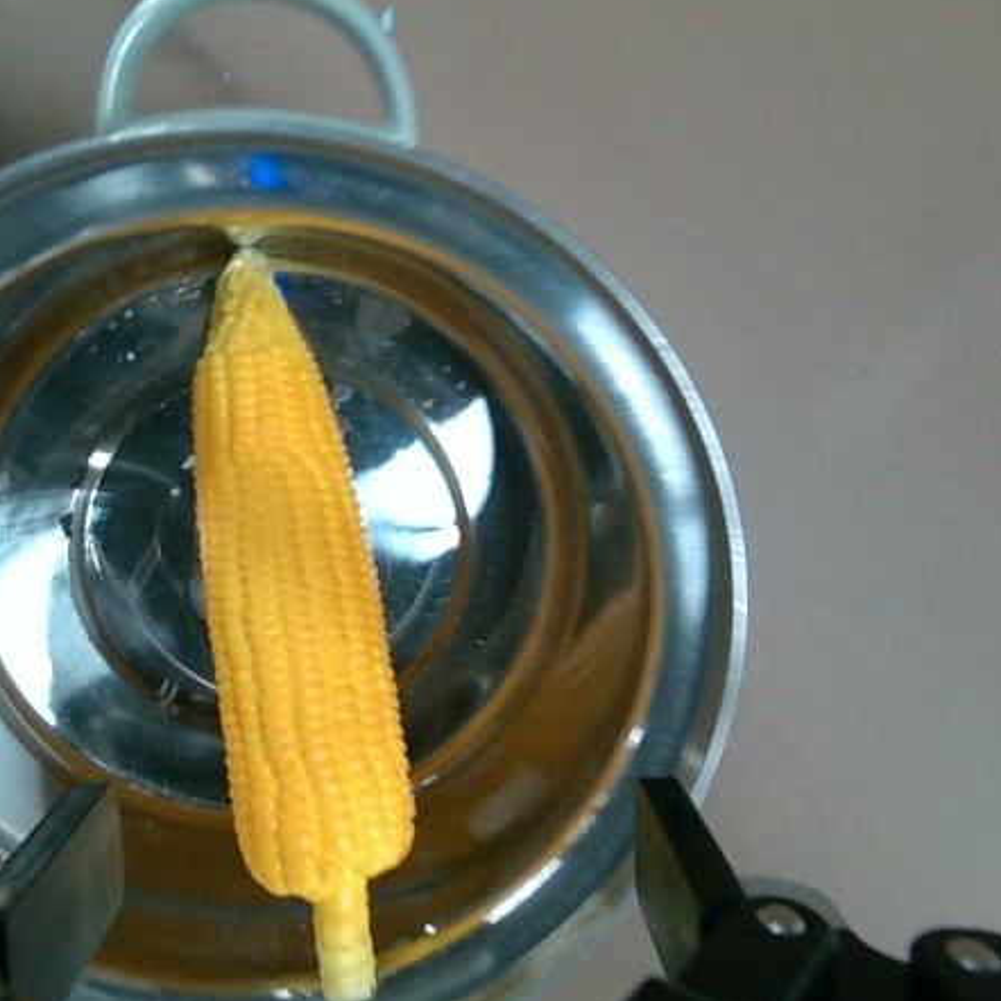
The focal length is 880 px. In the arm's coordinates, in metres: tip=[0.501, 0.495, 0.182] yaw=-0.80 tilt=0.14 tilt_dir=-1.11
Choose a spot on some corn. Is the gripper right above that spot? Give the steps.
Corn: at (293, 601)
Where the gripper would land: (359, 661)
Error right in the picture ≈ -0.017 m
Error up in the picture ≈ 0.017 m
Picture right, in the arm's axes = (cos(yaw), sin(yaw)) = (cos(-0.80), sin(-0.80)) = (0.697, -0.717)
Picture up, in the arm's axes = (-sin(yaw), cos(yaw)) = (0.717, 0.697)
Move = error right × picture right + error up × picture up = -0.017 × (0.697, -0.717) + 0.017 × (0.717, 0.697) = (0.000, 0.024) m
New position = tip + move = (0.501, 0.495) + (0.000, 0.024) = (0.501, 0.519) m
Distance to move = √(0.000² + 0.024²) = 0.024 m
Lined up (within 0.02 m)? 0.024 ≥ 0.02, so no
